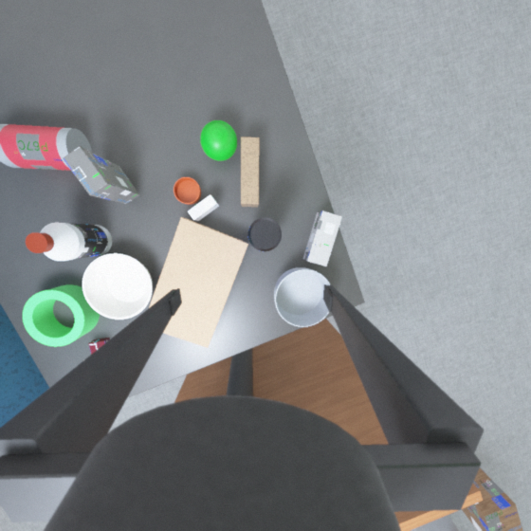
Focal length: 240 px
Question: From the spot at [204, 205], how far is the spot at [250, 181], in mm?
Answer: 97 mm

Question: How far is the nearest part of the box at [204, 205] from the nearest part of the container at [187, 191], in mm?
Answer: 11 mm

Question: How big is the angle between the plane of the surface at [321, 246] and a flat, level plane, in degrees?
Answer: 0°

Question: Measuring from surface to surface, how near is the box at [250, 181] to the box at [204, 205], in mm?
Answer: 45 mm

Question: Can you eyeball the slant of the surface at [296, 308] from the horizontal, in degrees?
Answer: 1°

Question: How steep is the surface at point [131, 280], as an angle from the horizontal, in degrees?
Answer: 0°

